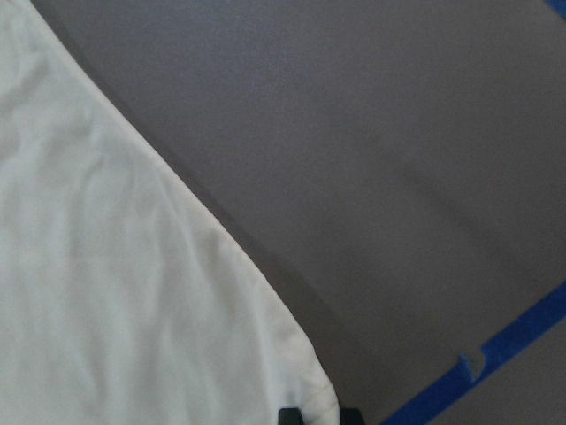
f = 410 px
closer one (the spot at (49,19), the spot at (447,311)): the spot at (447,311)
est. distance the spot at (539,35) to the spot at (235,297): 16.7 cm
lens-to-spot at (370,246) distance: 16.7 cm
the spot at (215,311) camera range: 16.3 cm
the spot at (539,35) depth (from camera): 17.2 cm
the spot at (235,297) distance to camera: 16.2 cm
the spot at (457,65) depth from viewpoint: 17.4 cm
